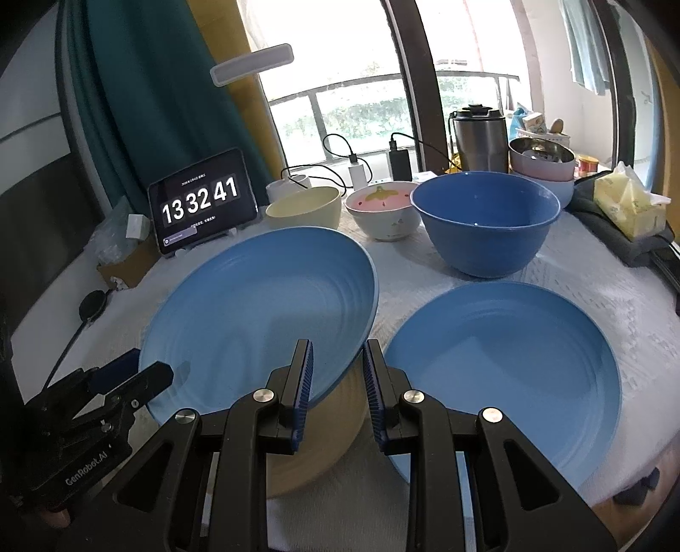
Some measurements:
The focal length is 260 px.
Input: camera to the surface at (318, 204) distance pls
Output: 0.429 m.
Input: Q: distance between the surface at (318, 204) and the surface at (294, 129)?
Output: 1.749 m.
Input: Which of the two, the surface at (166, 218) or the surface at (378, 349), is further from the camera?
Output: The surface at (166, 218).
